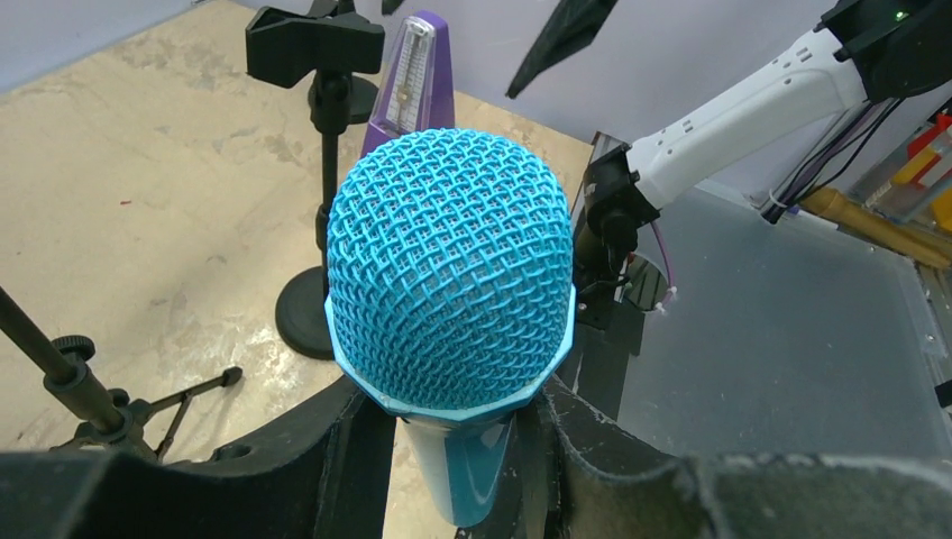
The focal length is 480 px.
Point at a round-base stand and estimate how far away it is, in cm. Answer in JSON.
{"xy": [299, 311], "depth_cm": 47.8}
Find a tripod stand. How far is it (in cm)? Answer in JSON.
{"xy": [113, 418], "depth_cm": 29.4}
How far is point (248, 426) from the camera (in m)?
0.413
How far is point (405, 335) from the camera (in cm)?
7.6
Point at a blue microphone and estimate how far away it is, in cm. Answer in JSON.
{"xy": [450, 303], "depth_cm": 7.3}
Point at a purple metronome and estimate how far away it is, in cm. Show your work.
Location: (414, 98)
Edge pixels: (382, 79), (452, 101)
Size in the image = sqrt((452 - 382)^2 + (101 - 79)^2) = 73 px
Physical size: about 8.9 cm
Depth = focal length * physical size / size in the image = 480 * 8.9 / 73 = 58.5 cm
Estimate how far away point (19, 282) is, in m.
0.446
